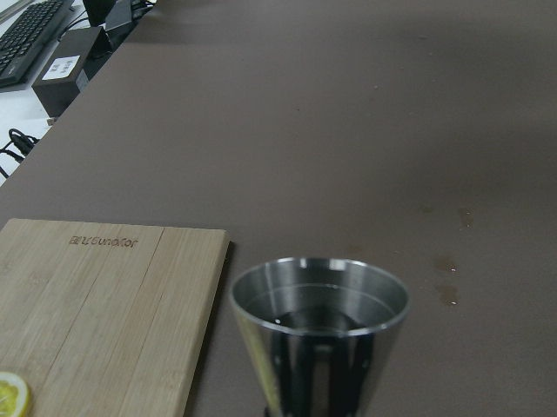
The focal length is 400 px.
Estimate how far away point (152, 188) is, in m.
0.46
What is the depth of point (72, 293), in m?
0.36
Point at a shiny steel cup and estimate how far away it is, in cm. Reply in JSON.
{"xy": [319, 321], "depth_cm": 13.0}
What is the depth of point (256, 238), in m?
0.40
